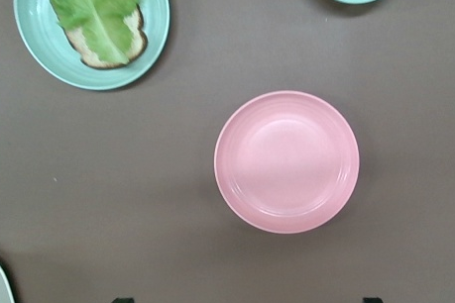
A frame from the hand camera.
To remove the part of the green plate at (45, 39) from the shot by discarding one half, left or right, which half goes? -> Left.
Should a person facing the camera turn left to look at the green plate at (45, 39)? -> No.
